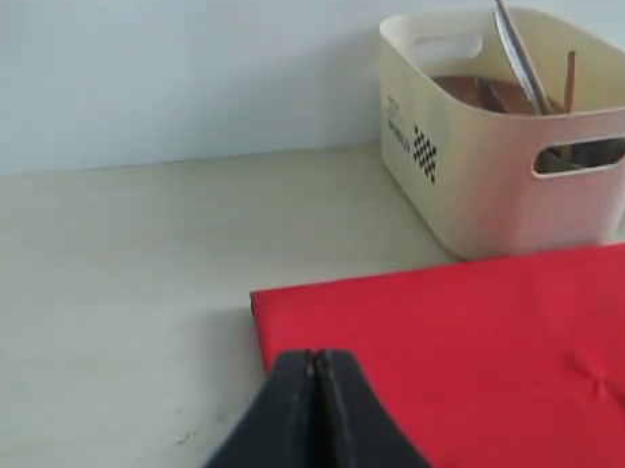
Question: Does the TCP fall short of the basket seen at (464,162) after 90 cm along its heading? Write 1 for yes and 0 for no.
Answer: 0

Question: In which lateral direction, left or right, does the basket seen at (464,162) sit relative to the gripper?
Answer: right

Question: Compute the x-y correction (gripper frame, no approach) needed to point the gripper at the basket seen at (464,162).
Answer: right: 11.1 cm and down: 6.1 cm

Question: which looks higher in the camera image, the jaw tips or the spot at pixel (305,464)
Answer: the jaw tips

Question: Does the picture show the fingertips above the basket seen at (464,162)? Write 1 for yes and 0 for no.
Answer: 0

